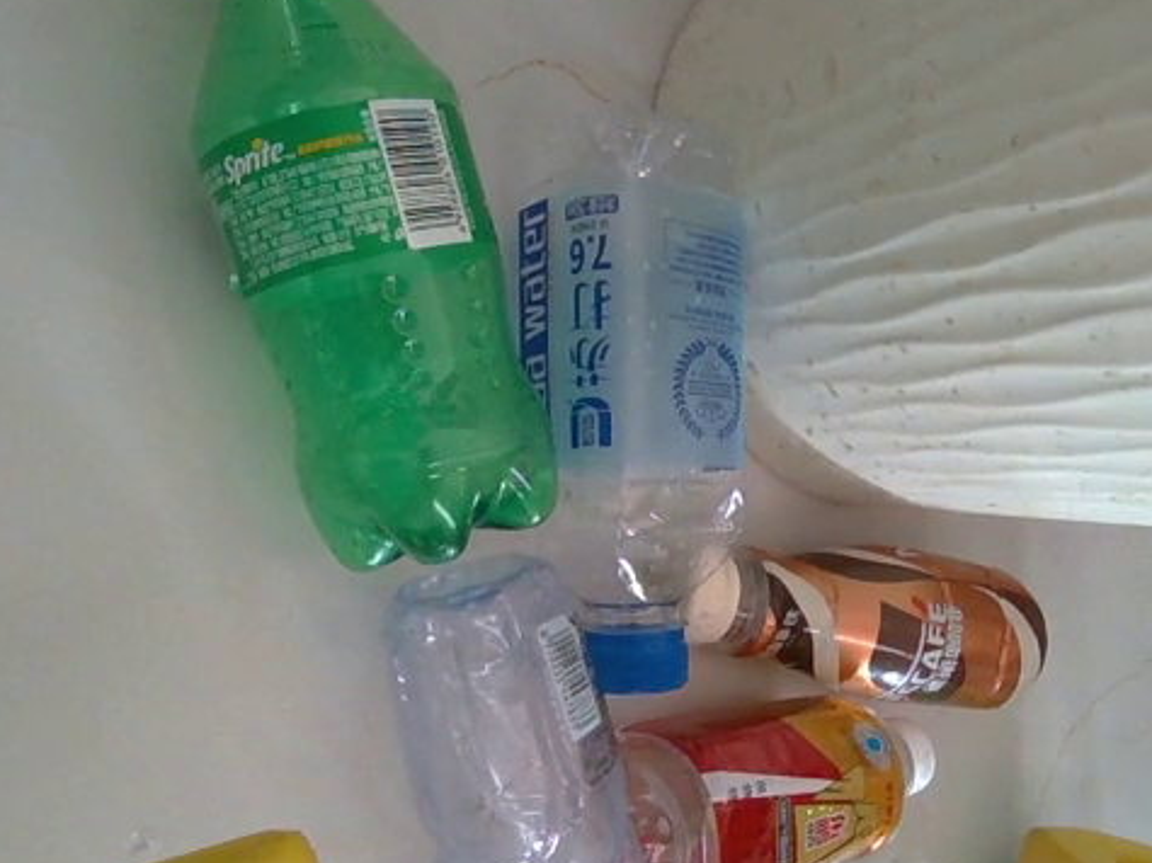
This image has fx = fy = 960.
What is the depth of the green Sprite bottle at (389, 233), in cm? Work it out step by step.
Actual size ≈ 5.8 cm
Opposite edges: (233, 279), (487, 205)
Apparent size = sqrt((487 - 233)^2 + (279 - 205)^2) = 265 px
Depth = focal length * actual size / apparent size = 960 * 5.8 / 265 = 21.0 cm
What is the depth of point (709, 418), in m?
0.26
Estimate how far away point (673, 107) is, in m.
0.32
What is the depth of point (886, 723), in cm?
33.5
